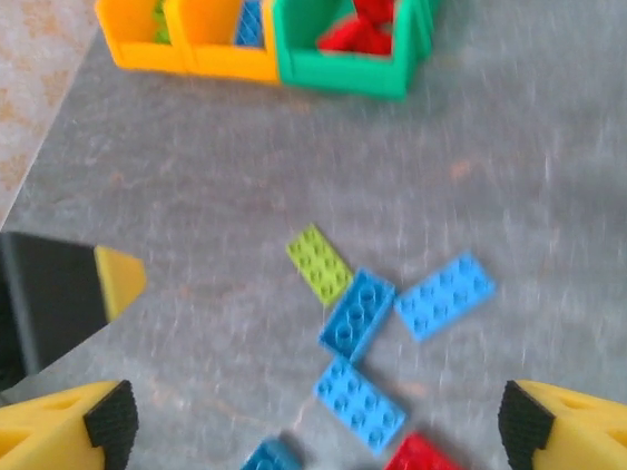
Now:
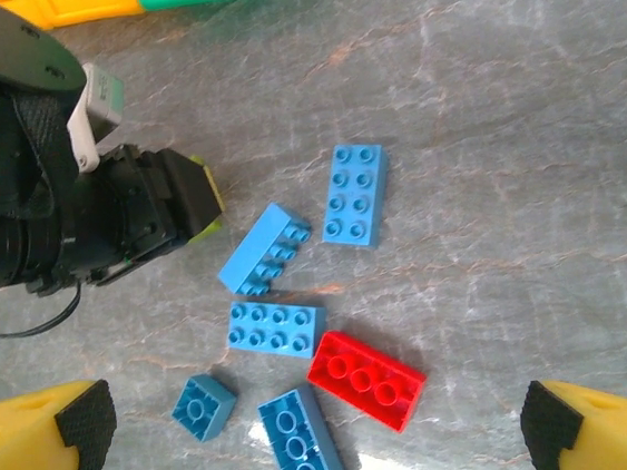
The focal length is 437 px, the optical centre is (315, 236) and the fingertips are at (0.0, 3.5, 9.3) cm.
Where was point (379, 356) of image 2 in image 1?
[454, 469]
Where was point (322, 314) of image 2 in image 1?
[403, 412]
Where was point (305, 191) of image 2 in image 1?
[404, 285]
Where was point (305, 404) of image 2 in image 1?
out of view
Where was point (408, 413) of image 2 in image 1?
out of view
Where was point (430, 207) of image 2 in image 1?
[526, 336]
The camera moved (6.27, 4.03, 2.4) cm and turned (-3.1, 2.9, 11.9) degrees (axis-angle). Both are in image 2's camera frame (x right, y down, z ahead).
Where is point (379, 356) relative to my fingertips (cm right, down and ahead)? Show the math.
In image 1: (454, 469)
Lens distortion: small
With the camera's turn undone = (454, 469) rotated by (3.1, -2.9, -11.9) degrees = (468, 406)
Disparity in x = 468 - 379 = 89 px
Pixels from centre = 468 - 315 = 153 px
Depth = (focal length × move right - pixels from centre × move ahead) / disparity = (437 × 6.27 - 153 × 2.4) / 89 = (2739.99 - 367.2) / 89 = 2372.79 / 89 = 26.7 cm
Right of the camera = (x - centre x) × depth / focal length = (379 - 315) × 26.7 / 437 = 3.9 cm
Down from the camera = (y - centre y) × depth / focal length = (356 - 236) × 26.7 / 437 = 7.3 cm
Offset = (right, down, depth) - fingertips = (3.9, 7.3, 26.7) - (0.0, 3.5, 9.3) = (3.9, 3.8, 17.4) cm
Between the fingers? no
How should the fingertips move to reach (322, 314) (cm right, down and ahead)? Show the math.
In image 1: (403, 412)
Lens distortion: small
With the camera's turn undone = (403, 412) rotated by (3.1, -2.9, -11.9) degrees = (410, 365)
Disparity in x = 410 - 322 = 88 px
Pixels from centre = 410 - 315 = 95 px
Depth = (focal length × move right - pixels from centre × move ahead) / disparity = (437 × 6.27 - 95 × 2.4) / 88 = (2739.99 - 228) / 88 = 2511.99 / 88 = 28.5 cm
Right of the camera = (x - centre x) × depth / focal length = (322 - 315) × 28.5 / 437 = 0.5 cm
Down from the camera = (y - centre y) × depth / focal length = (314 - 236) × 28.5 / 437 = 5.1 cm
Offset = (right, down, depth) - fingertips = (0.5, 5.1, 28.5) - (0.0, 3.5, 9.3) = (0.5, 1.6, 19.2) cm
Between the fingers? no
